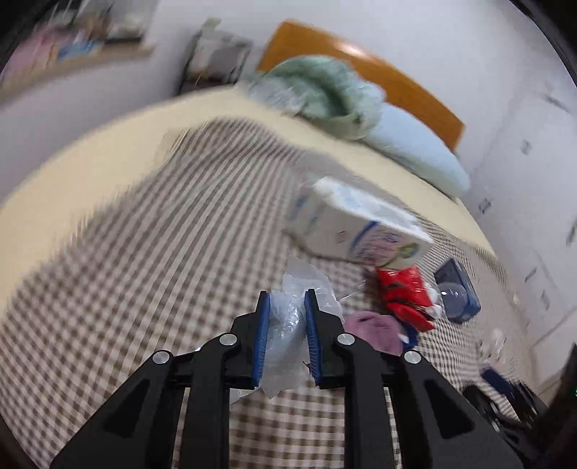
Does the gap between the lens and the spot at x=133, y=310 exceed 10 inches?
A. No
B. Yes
A. No
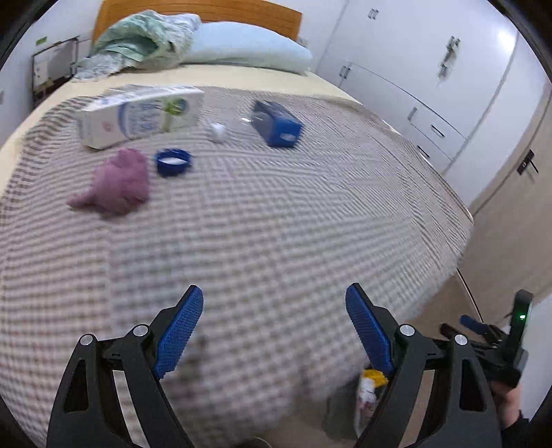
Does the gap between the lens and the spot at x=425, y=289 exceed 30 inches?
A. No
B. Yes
A. No
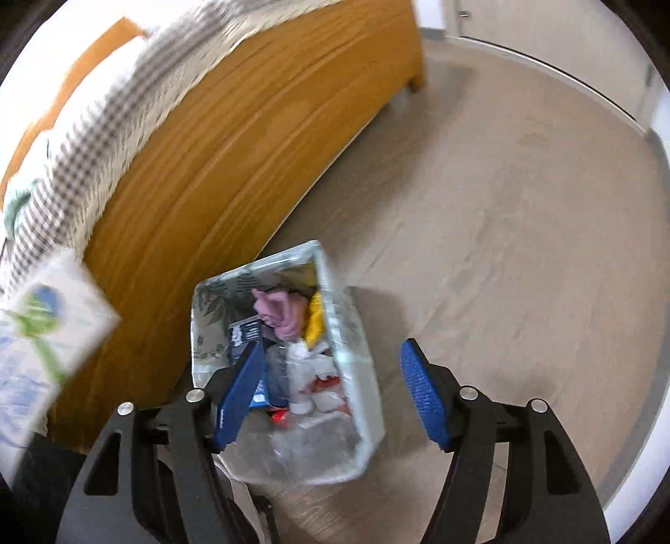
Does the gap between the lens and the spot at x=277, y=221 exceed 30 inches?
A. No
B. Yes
A. No
